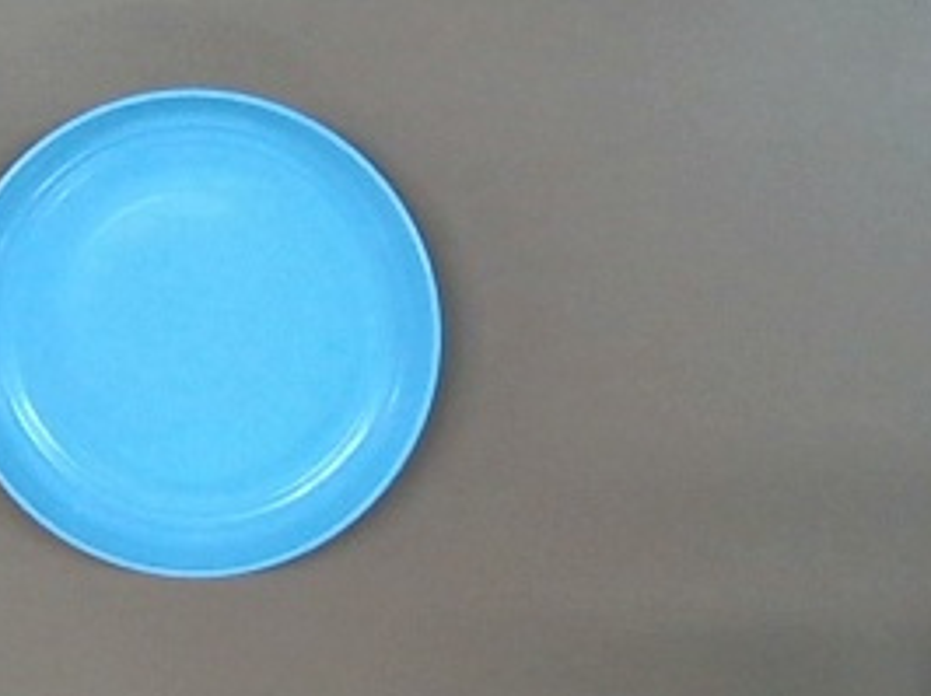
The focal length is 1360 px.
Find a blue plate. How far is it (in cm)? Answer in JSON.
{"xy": [197, 306], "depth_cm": 56.4}
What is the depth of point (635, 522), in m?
0.586
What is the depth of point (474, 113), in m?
0.557
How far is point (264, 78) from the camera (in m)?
0.555
